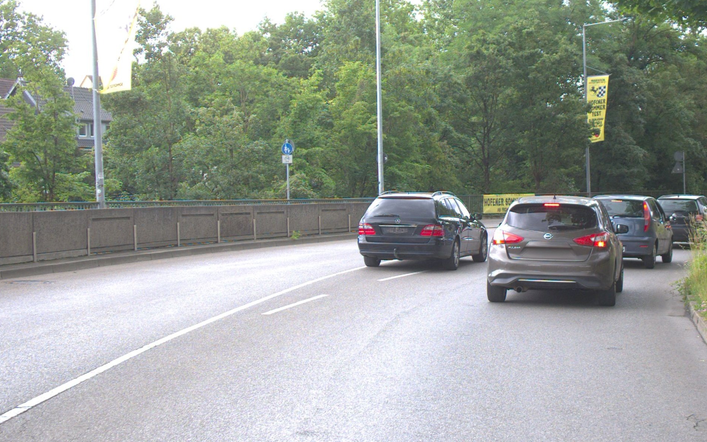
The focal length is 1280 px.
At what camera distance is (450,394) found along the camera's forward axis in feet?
33.2

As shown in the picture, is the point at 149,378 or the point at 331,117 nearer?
the point at 149,378

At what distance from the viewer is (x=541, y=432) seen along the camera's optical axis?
8480 millimetres

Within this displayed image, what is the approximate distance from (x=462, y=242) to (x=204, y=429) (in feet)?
52.8

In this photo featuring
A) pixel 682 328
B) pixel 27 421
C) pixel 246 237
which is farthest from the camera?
pixel 246 237

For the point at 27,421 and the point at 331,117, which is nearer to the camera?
the point at 27,421

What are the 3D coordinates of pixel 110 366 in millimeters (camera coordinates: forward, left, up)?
(11055, 2102, -1255)

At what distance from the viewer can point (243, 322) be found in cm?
1496

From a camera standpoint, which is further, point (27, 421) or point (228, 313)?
point (228, 313)

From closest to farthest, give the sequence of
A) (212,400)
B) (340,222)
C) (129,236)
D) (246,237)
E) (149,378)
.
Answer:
(212,400)
(149,378)
(129,236)
(246,237)
(340,222)

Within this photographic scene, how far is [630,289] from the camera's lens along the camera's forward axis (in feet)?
65.9

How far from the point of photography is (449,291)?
19.9m

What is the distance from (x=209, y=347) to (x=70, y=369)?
192cm

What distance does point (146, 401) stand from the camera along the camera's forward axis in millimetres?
9346

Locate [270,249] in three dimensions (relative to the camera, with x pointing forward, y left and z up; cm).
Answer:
(3103, 202, -68)

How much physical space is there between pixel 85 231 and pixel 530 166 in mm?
56099

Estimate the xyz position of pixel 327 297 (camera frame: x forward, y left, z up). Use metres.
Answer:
(18.39, 0.37, -1.10)

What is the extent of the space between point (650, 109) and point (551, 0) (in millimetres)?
9243

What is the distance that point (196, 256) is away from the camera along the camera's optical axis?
89.5 feet

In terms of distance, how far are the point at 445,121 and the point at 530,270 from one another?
42974 millimetres

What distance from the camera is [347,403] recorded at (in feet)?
31.1

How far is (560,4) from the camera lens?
74.1m

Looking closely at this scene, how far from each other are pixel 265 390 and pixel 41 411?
71.6 inches
